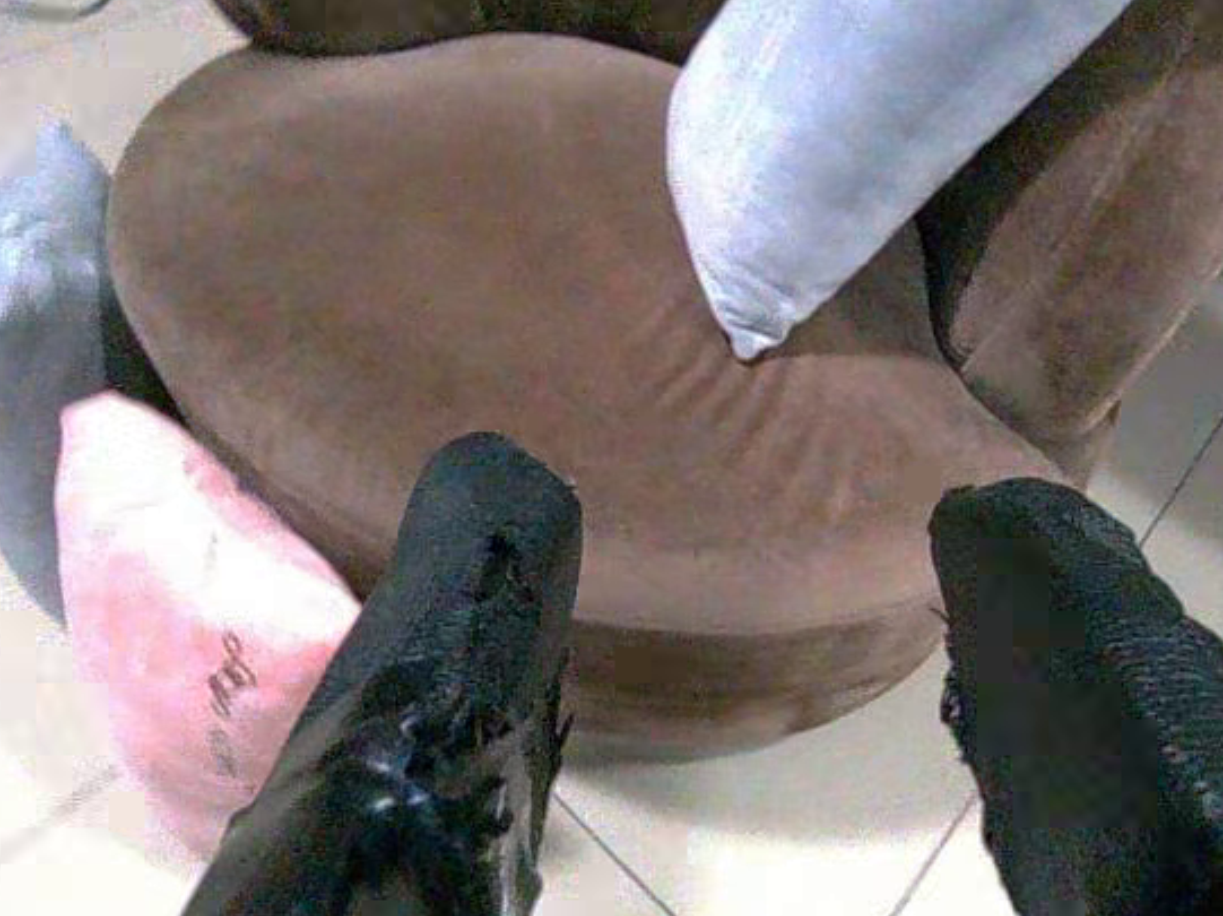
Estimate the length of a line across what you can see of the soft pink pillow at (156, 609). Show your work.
Physical size ≈ 16.1 cm
Opposite edges: (91, 680), (256, 503)
Apparent size = √((256 - 91)² + (680 - 503)²) = 242 px
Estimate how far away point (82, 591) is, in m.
0.578
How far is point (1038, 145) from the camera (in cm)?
51.8
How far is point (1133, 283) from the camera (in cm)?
49.3
